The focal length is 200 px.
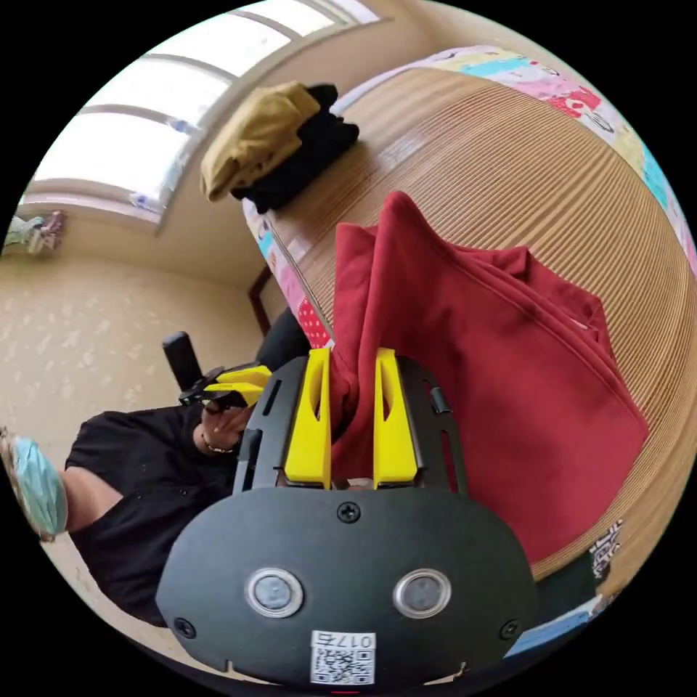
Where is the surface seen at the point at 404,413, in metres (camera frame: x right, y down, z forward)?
(0.022, 0.023, 0.079)

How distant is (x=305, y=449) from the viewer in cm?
6.7

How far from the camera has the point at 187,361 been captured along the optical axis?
236mm

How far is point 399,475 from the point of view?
60 millimetres

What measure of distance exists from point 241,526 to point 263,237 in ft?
1.251

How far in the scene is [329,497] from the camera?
0.048m

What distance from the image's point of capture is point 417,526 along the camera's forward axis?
0.132ft

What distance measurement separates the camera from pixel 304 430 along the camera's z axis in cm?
7.3

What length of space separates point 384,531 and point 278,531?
2.7 centimetres

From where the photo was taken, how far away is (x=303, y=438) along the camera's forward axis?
70 millimetres

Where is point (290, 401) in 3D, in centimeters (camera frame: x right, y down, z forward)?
(-2.5, 1.9, 8.4)

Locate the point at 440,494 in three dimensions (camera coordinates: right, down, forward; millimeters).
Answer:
(26, 39, 47)

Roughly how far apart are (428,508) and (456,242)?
7.37 inches

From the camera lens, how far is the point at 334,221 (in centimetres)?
21.5

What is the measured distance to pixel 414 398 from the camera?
8.6 cm

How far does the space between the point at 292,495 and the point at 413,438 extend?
0.046m
